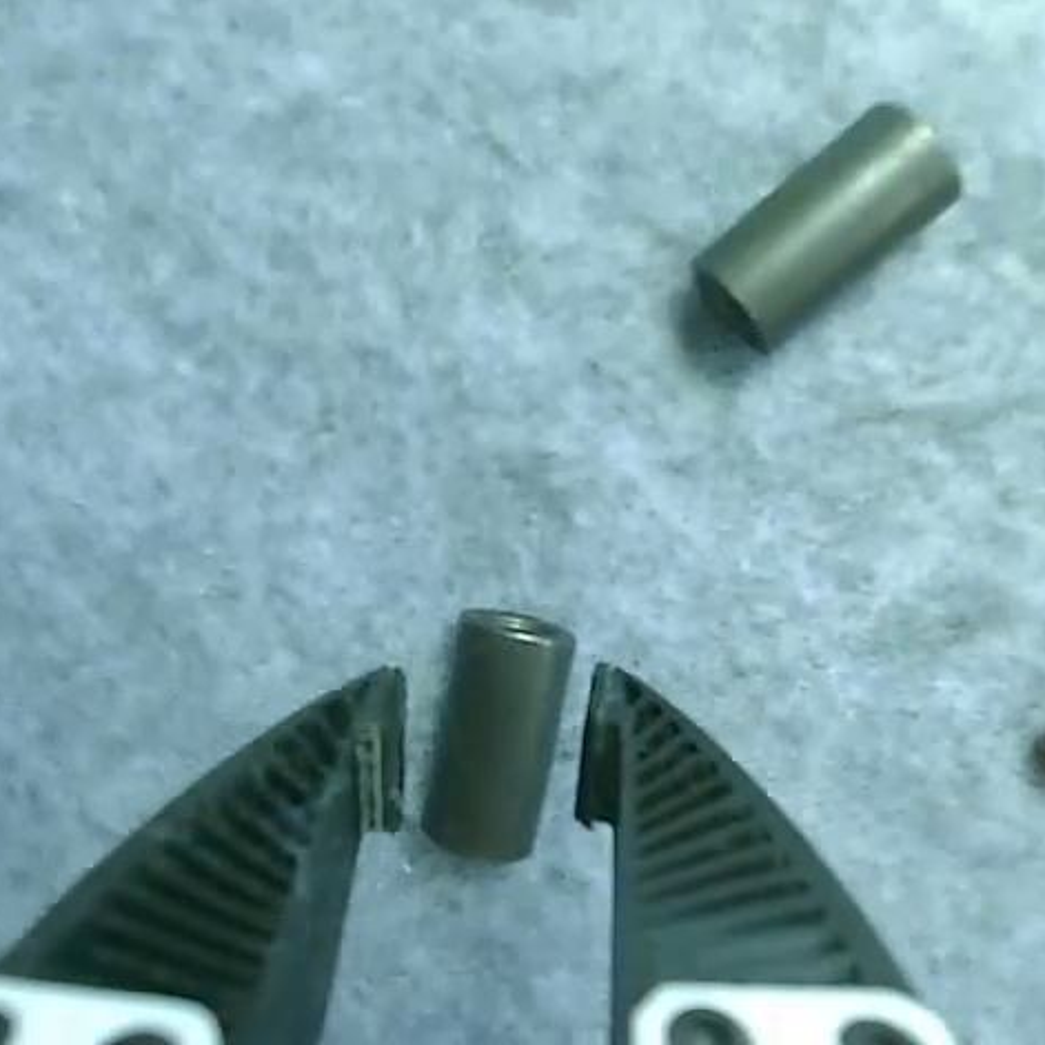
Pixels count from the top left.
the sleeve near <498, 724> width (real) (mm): 17
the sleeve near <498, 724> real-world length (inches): 1.4
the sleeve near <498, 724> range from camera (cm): 14.6
